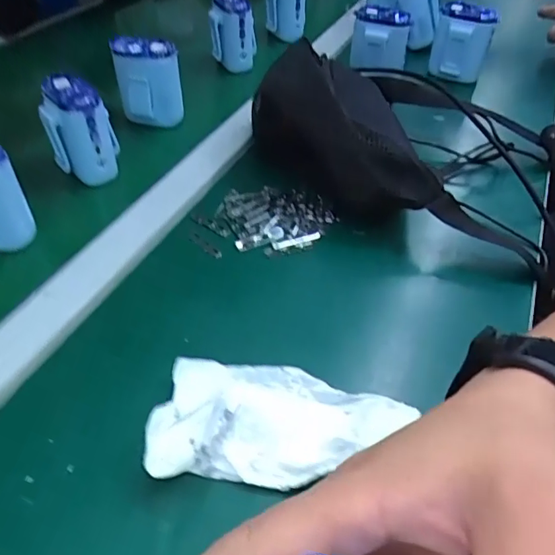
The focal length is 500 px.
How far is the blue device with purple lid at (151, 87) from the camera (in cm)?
54.1
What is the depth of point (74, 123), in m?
0.44
